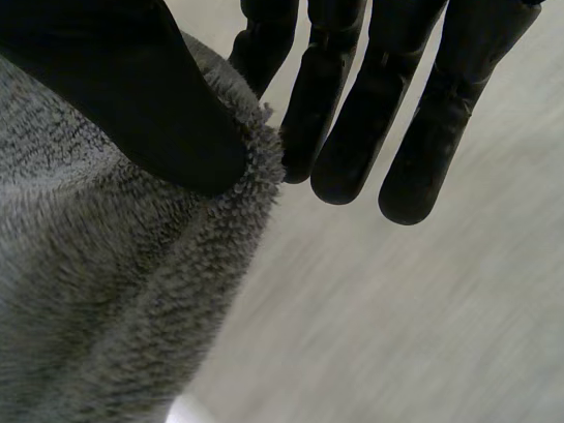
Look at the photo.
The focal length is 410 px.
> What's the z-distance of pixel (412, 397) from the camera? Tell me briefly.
0.502 meters or so.
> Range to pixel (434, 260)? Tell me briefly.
It's roughly 0.520 meters from the lens.
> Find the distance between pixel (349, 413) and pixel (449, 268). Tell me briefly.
The distance is about 0.224 meters.
